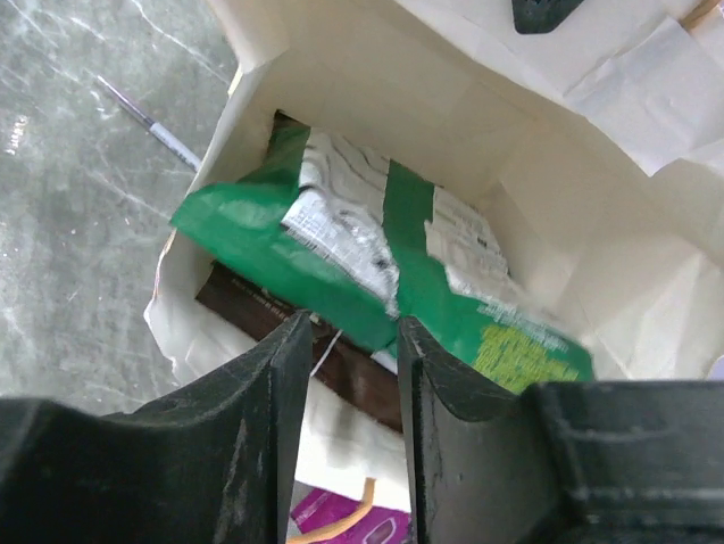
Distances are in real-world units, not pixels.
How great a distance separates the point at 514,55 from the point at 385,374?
12.9 centimetres

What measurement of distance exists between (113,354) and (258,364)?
0.29m

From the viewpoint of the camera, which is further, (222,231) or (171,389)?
(171,389)

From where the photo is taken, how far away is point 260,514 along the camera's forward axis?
3.40 inches

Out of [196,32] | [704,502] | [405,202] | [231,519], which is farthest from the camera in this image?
[196,32]

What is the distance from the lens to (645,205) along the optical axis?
22.1 cm

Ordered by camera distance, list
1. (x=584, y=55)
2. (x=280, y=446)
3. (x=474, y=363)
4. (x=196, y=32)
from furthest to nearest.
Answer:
(x=196, y=32)
(x=474, y=363)
(x=584, y=55)
(x=280, y=446)

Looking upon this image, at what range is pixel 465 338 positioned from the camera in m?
0.17

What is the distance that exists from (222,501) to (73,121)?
0.37 metres

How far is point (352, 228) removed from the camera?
165mm

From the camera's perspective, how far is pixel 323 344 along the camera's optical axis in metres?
0.18

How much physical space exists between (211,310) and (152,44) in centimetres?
30.3

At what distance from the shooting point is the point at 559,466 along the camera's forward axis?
3.5 centimetres

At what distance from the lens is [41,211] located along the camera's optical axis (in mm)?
328

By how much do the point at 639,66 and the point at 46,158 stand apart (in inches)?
14.90

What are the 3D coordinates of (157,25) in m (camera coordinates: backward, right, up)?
(-0.373, -0.172, 0.207)

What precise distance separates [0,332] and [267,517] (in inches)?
12.54

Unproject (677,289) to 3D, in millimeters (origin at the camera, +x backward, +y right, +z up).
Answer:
(-190, 138, -8)

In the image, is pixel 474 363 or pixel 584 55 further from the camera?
pixel 474 363

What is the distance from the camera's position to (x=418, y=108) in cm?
38.4

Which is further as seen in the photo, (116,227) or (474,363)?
(116,227)

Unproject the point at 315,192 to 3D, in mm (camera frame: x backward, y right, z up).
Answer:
(-164, -17, 29)

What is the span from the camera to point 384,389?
7.38 inches
